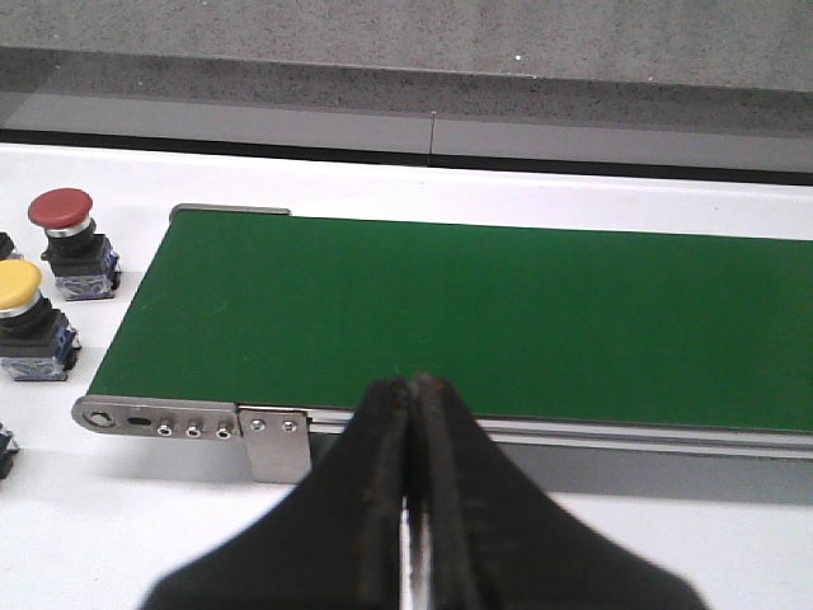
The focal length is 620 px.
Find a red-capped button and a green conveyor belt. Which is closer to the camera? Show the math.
Red-capped button: pixel (60, 209), depth: about 39.8 cm
Green conveyor belt: pixel (258, 308), depth: about 34.1 cm
Compare the depths: 34.1 < 39.8
Closer: green conveyor belt
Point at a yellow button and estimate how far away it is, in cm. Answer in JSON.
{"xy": [20, 278], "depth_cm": 35.0}
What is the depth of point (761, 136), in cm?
57.3
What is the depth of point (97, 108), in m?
0.539
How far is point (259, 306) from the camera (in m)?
0.342
